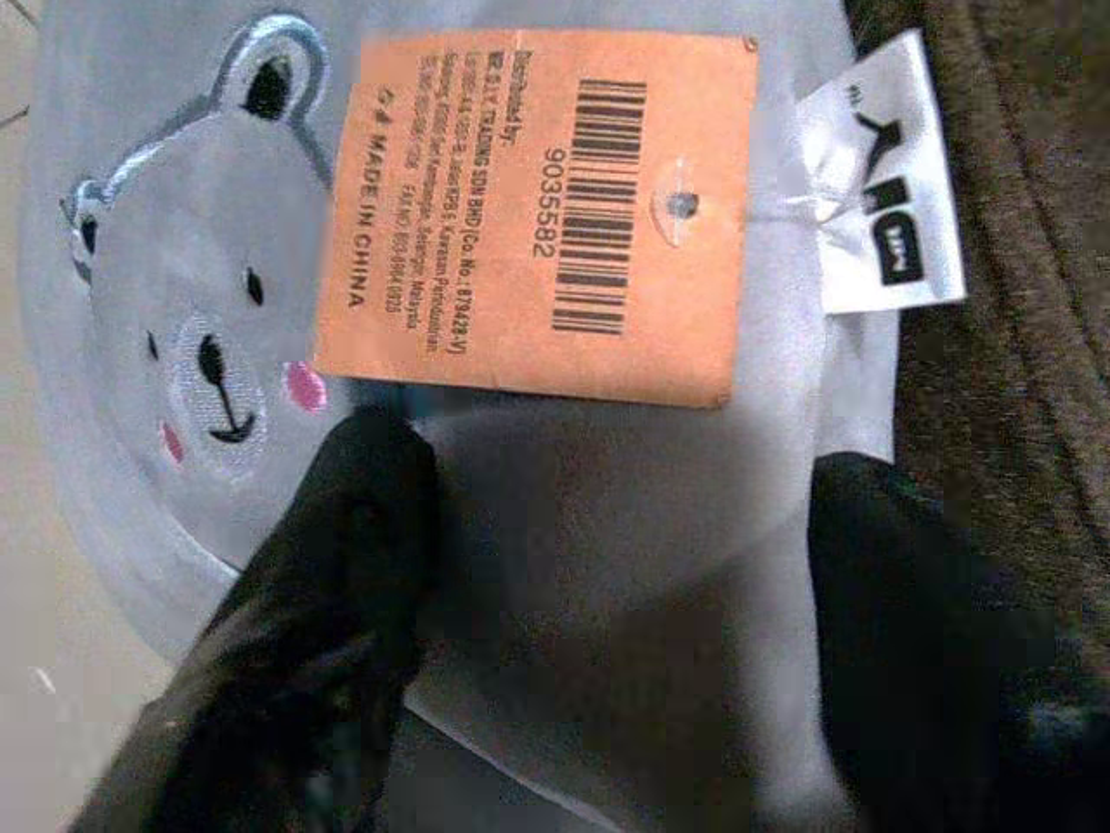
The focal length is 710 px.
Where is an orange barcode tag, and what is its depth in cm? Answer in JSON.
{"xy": [550, 214], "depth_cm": 7.8}
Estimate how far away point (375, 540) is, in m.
0.076
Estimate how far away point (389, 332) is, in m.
0.084
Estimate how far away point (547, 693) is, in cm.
9.1
